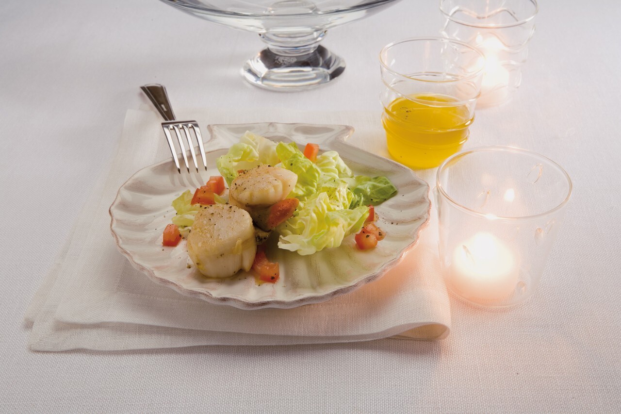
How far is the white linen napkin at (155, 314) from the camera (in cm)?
70.8
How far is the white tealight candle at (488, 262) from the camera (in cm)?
71.1
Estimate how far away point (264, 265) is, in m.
0.713
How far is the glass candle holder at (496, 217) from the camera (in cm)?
71.9
